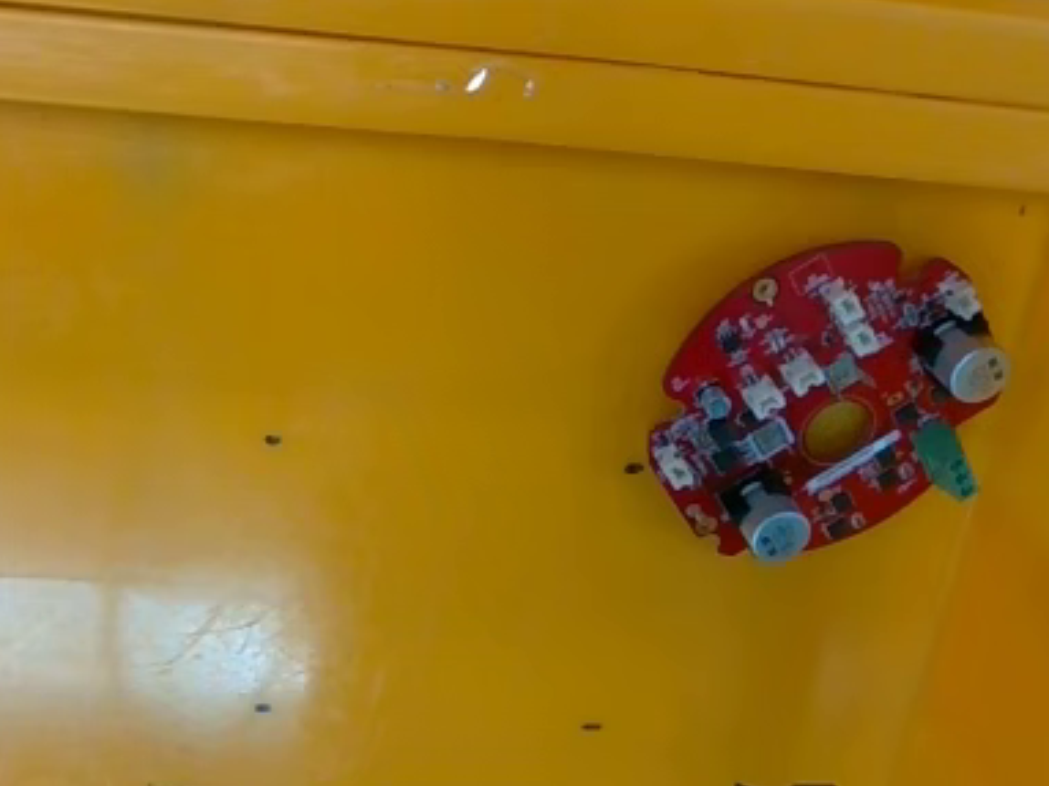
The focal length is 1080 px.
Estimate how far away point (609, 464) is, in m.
0.29
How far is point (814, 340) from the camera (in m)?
0.26
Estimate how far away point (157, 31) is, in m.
0.18
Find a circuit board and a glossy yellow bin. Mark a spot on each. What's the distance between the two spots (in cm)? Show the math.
Circuit board: pixel (831, 393), depth: about 27.2 cm
Glossy yellow bin: pixel (310, 64), depth: about 18.2 cm
Difference across the image: about 13.1 cm
Depth difference = 27.2 - 18.2 = 9.0 cm
Distance = sqrt(difference across the image^2 + depth difference^2) = sqrt(13.1^2 + 9.0^2) = 15.9 cm
